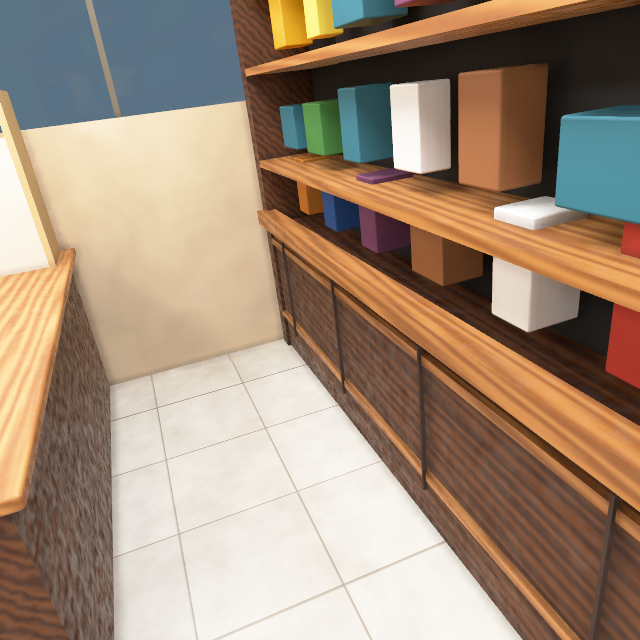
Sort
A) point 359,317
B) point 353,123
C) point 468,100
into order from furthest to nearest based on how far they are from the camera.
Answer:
1. point 359,317
2. point 353,123
3. point 468,100

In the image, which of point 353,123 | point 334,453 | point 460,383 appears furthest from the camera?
point 334,453

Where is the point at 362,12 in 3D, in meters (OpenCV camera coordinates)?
(0.135, -0.975, 1.652)

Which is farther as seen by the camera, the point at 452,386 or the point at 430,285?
the point at 430,285

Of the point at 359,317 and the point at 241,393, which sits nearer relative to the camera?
the point at 359,317

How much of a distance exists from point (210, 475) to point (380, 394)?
873 millimetres

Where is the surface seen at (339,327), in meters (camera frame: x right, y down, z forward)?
(0.090, 0.035, 2.407)

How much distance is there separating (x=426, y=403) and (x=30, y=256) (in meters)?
2.005

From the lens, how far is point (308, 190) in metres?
2.710

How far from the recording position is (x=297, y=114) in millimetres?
2532

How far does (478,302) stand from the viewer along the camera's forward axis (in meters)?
1.753

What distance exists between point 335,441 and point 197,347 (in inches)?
50.45

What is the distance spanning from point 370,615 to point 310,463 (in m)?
0.780

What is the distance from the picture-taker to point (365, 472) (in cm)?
225.7

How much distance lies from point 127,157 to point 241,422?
1544 mm

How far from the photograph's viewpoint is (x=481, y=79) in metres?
1.236

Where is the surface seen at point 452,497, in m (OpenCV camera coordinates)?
(0.440, 0.589, 1.730)

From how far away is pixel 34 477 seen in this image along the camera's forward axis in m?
1.318

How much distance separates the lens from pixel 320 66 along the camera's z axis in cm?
267.2

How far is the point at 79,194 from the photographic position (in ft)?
9.136

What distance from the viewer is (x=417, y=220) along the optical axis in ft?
4.787

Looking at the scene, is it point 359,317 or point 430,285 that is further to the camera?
point 359,317

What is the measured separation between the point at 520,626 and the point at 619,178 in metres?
1.294
